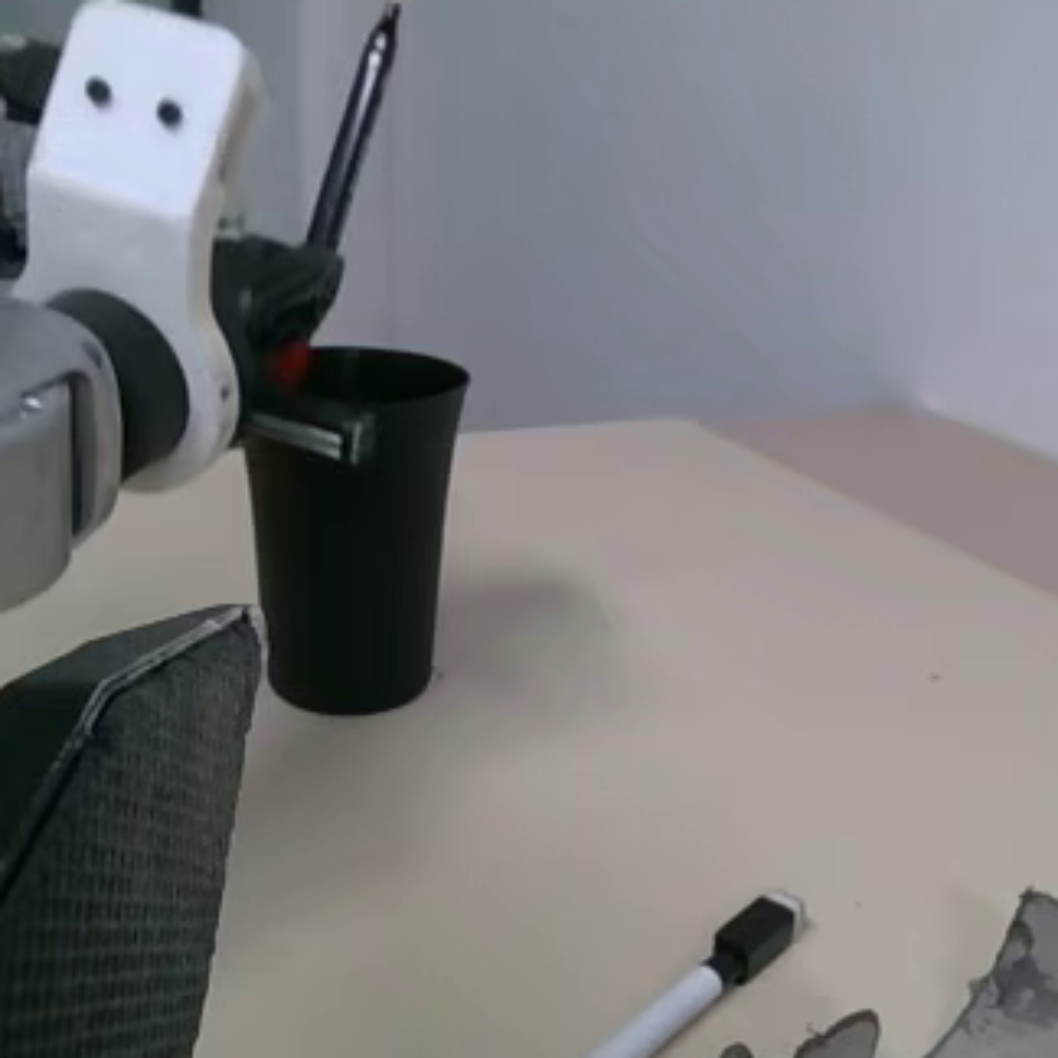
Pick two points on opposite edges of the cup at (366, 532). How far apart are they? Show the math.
True size: about 6.2 cm
Endpoints: (253, 518), (441, 542)
Size in the image = sqrt((441 - 253)^2 + (542 - 518)^2) = 190 px
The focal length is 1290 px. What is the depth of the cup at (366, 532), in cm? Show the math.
Distance from the camera = focal length * true size / size in the image = 1290 * 6.2 / 190 = 42.1 cm
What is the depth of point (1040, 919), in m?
0.308
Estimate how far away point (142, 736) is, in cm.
7.6
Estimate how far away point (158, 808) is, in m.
0.078
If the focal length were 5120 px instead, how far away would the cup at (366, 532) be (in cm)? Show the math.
Distance from the camera = focal length * true size / size in the image = 5120 * 6.2 / 190 = 167.1 cm
